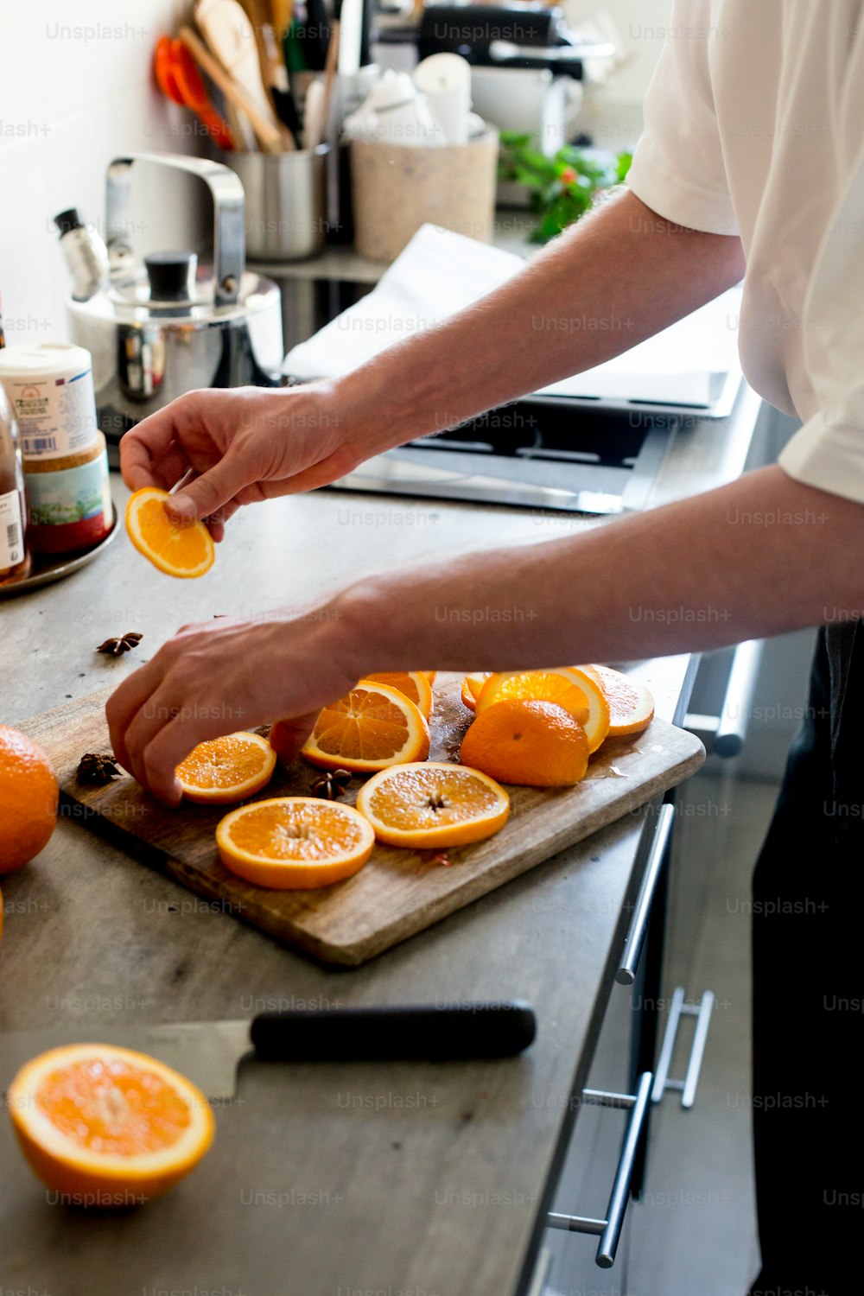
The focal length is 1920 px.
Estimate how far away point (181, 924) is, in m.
1.10
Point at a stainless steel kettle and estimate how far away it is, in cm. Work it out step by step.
Pixel: (175, 308)
Opposite edges: (116, 461), (206, 161)
Size in pixels = sqrt((206 - 116)^2 + (461 - 161)^2) = 313 px
Real size: about 25.1 cm
Depth = focal length * real size / size in pixels = 1920 * 25.1 / 313 = 154.0 cm
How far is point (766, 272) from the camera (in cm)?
112.8
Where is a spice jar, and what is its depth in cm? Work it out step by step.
Pixel: (69, 500)
Opposite edges: (49, 552), (100, 432)
Size in pixels = sqrt((100 - 49)^2 + (552 - 432)^2) = 130 px
Real size: about 9.5 cm
Depth = focal length * real size / size in pixels = 1920 * 9.5 / 130 = 140.3 cm
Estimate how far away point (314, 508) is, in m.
1.52
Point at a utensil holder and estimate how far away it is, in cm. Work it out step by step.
Pixel: (422, 192)
Opposite edges: (354, 206), (496, 173)
Size in pixels = sqrt((496 - 354)^2 + (206 - 173)^2) = 146 px
Real size: about 14.7 cm
Depth = focal length * real size / size in pixels = 1920 * 14.7 / 146 = 193.3 cm
